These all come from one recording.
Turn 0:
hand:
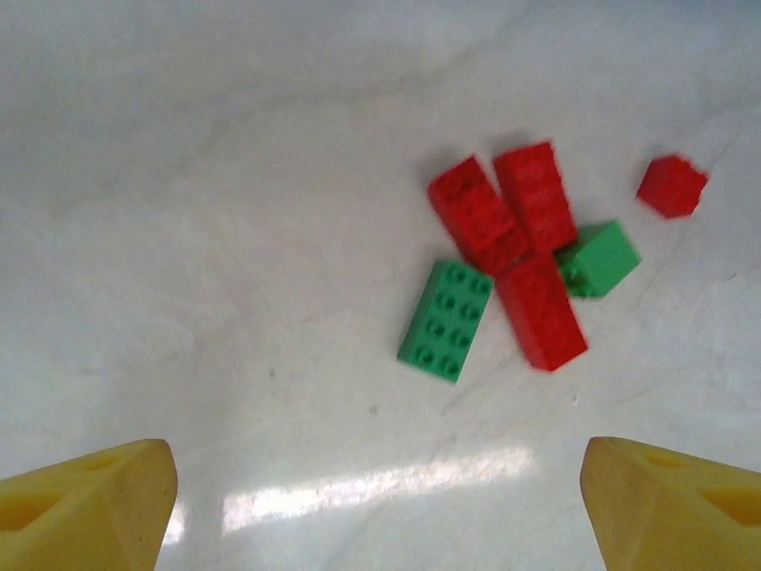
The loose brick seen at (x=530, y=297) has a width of 1.4 in.
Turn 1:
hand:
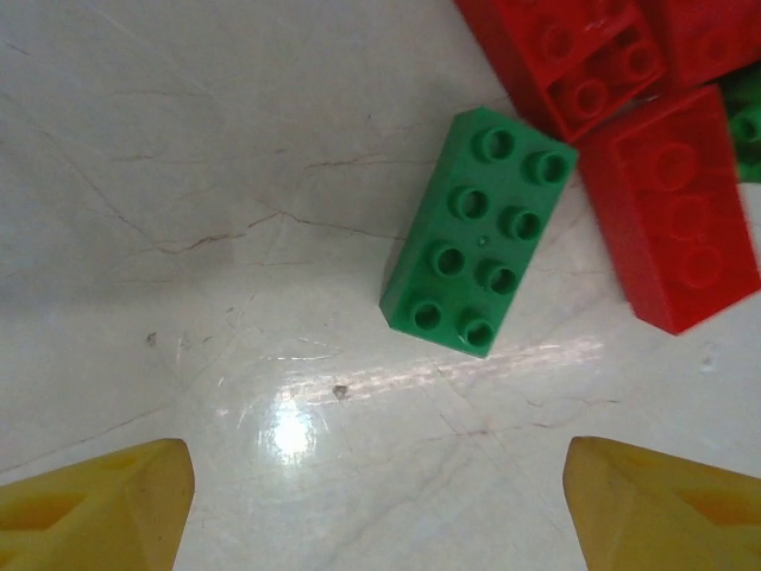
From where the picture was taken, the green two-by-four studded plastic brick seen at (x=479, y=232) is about 5.0 in away.
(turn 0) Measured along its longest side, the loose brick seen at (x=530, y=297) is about 2.6 in.
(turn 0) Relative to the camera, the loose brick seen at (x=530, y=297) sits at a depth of 10.7 in.
